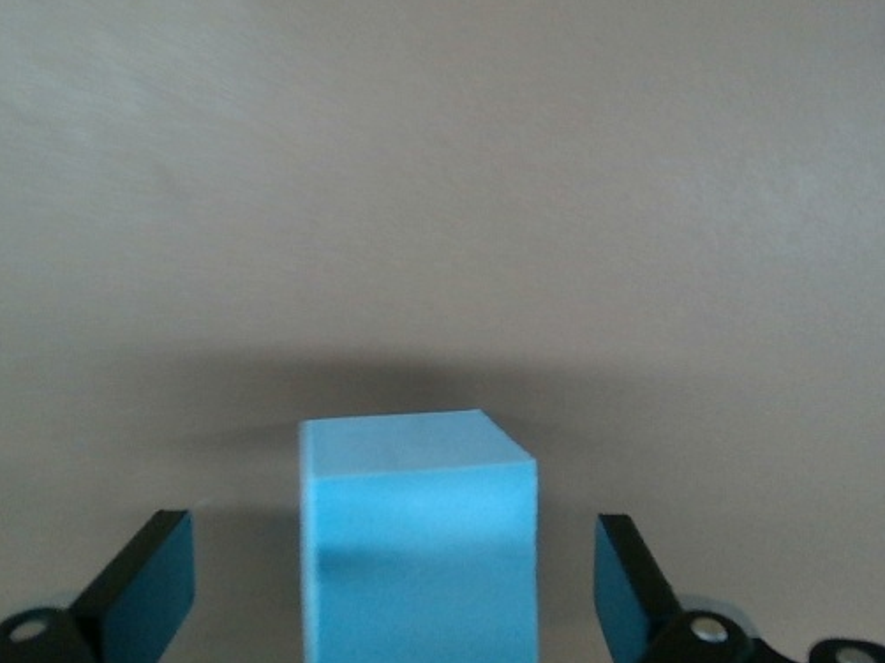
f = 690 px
The lateral move that lines the hand up with the blue block at (416,543) is 5 millimeters right.
The up/down offset of the blue block at (416,543) from the tool axis, in the gripper's own frame, is 3 millimeters down.
The estimated depth of the blue block at (416,543) from the camera is 162 millimeters.
